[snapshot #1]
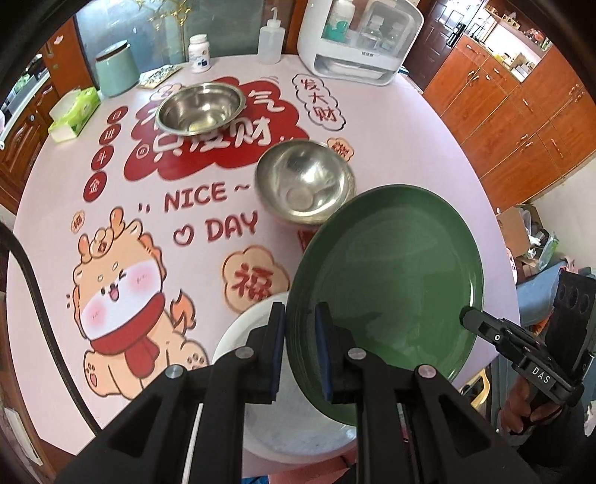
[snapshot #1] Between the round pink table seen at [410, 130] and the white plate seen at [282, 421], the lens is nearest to the white plate.
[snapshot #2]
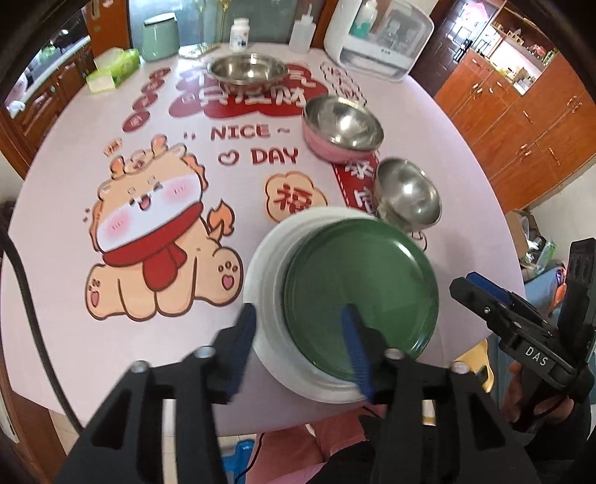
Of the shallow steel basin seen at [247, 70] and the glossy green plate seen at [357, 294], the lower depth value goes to the glossy green plate.
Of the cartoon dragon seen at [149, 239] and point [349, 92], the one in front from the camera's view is the cartoon dragon seen at [149, 239].
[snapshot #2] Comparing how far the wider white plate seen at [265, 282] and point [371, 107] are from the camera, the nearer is the wider white plate seen at [265, 282].
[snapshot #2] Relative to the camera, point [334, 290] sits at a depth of 9.1 inches.
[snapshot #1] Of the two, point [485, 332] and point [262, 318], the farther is point [262, 318].
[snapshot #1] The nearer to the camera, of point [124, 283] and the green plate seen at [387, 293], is the green plate seen at [387, 293].
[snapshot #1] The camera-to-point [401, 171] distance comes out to 15.1 inches.
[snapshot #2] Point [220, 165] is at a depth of 11.3 inches.
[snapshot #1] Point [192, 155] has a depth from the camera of 12.5 inches.
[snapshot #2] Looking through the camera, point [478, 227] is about 14.9 inches away.
